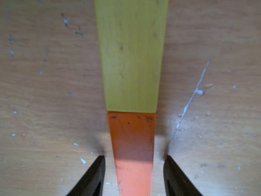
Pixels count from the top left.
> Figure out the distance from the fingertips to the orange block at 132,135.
About 0.04 m.
